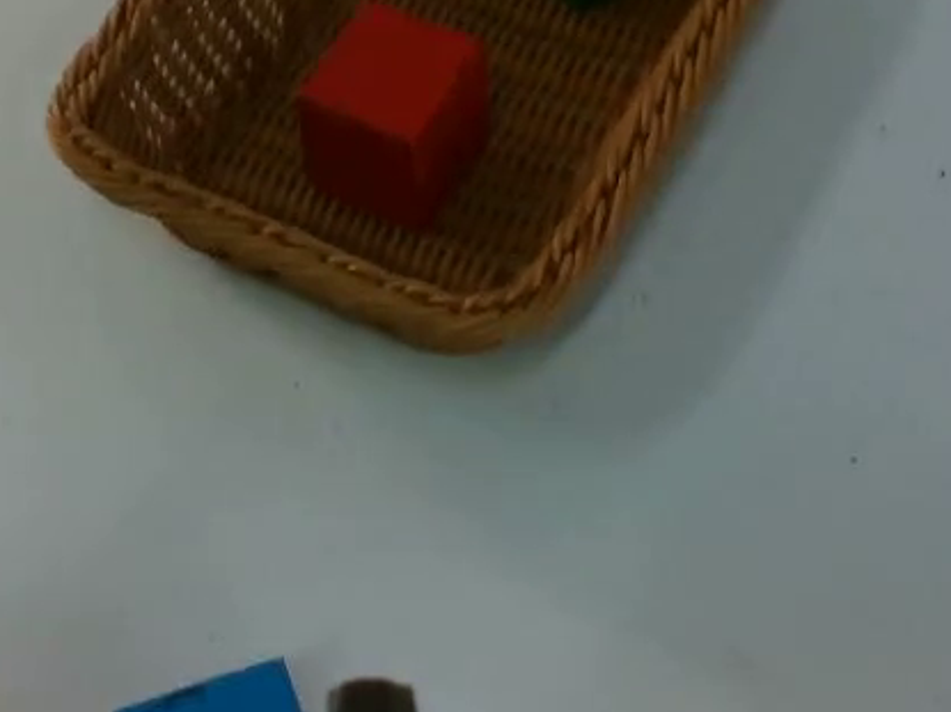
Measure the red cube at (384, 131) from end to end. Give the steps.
True size ≈ 7.2 cm
Edge pixels: (347, 207), (439, 22)
Size in the image = √((439 - 347)² + (207 - 22)²) = 207 px
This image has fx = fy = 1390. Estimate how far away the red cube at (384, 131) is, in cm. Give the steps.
Depth = focal length × true size / size in the image = 1390 × 7.2 / 207 = 48.3 cm
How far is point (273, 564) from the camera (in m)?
0.457
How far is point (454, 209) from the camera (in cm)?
50.6
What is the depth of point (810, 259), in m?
0.492
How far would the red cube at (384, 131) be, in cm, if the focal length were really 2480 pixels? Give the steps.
Depth = focal length × true size / size in the image = 2480 × 7.2 / 207 = 86.3 cm
